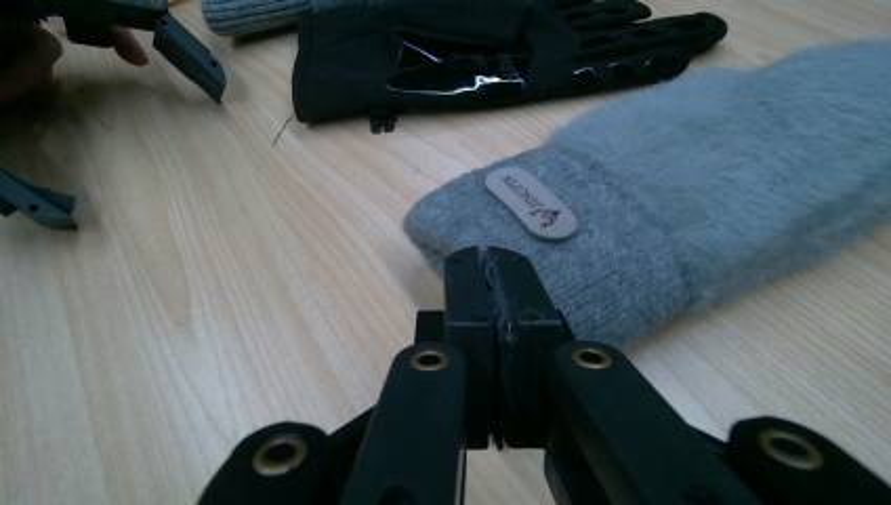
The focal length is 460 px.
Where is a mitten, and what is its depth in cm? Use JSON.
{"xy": [713, 182], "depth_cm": 14.9}
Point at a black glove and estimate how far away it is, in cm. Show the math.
Location: (427, 55)
Edge pixels: (295, 77), (724, 23)
Span in pixels = sqrt((724 - 295)^2 + (77 - 23)^2) = 432 px
Actual span ≈ 21.5 cm
Depth = focal length * actual span / span in pixels = 460 * 21.5 / 432 = 22.9 cm
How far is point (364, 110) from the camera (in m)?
0.22
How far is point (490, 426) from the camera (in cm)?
7.8
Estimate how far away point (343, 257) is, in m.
0.18
